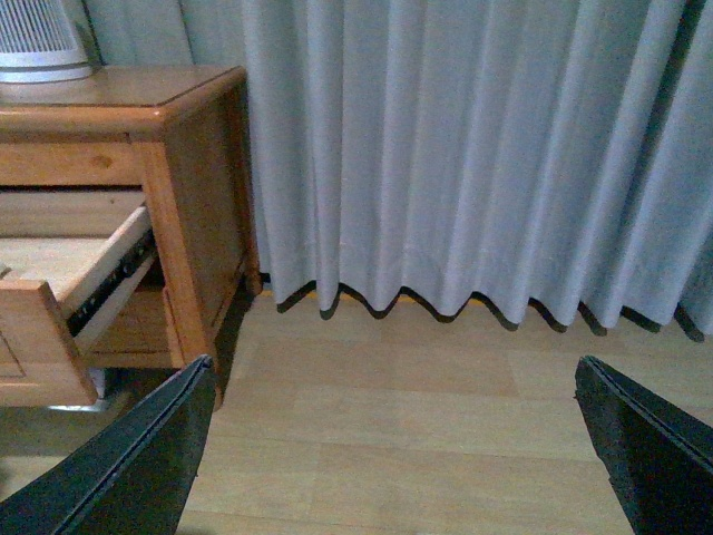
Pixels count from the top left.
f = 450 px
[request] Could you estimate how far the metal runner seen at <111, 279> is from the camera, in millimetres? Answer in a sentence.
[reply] Measured from the camera, the metal runner seen at <111, 279> is 501mm away.
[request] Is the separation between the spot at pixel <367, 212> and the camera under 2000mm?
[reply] yes
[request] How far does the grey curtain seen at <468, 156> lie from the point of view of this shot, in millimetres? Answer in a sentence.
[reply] The distance between the camera and the grey curtain seen at <468, 156> comes out to 773mm.
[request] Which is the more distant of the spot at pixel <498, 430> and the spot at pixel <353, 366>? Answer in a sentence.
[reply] Given the spot at pixel <498, 430> and the spot at pixel <353, 366>, the farther one from the lens is the spot at pixel <353, 366>.
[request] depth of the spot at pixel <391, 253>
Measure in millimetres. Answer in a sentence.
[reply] From the lens, the spot at pixel <391, 253> is about 910mm away.
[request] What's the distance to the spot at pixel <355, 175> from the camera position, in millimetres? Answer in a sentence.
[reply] The image puts the spot at pixel <355, 175> at a depth of 848mm.
